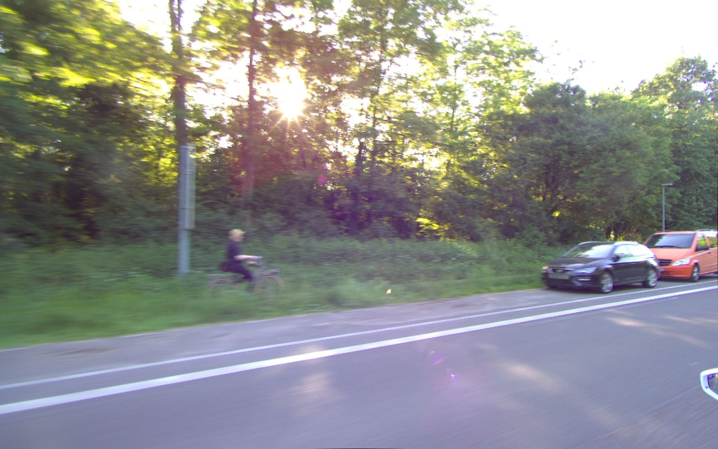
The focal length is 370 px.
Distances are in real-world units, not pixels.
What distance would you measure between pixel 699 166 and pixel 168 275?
3918 cm

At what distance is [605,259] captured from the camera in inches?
415

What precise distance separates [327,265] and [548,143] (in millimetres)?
14190

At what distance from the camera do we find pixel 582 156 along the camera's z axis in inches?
813

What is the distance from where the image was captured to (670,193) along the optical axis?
31178 mm

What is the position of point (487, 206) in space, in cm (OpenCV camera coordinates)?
(859, -135, 2525)

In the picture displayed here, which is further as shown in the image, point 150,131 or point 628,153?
point 150,131

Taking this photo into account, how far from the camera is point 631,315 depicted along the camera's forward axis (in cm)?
696

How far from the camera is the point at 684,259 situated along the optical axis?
43.6 ft

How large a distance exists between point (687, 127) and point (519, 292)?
33.6 meters

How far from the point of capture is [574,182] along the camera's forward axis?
68.7 feet

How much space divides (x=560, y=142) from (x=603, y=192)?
4166 millimetres

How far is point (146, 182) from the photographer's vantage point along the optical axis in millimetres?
18938

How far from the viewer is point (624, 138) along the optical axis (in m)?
19.3

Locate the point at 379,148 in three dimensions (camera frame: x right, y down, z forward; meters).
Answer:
(0.88, -3.89, 18.96)

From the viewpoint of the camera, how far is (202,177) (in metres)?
17.1

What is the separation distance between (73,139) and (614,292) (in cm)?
1862

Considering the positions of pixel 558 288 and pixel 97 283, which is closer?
pixel 97 283

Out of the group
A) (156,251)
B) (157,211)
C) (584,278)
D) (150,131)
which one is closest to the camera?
(584,278)

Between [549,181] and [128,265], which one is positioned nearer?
[128,265]

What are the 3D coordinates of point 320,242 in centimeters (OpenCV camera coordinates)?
(-159, 57, 1422)

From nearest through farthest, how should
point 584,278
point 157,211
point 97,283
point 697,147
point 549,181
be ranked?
point 97,283 → point 584,278 → point 157,211 → point 549,181 → point 697,147

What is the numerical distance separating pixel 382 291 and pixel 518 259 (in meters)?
11.4
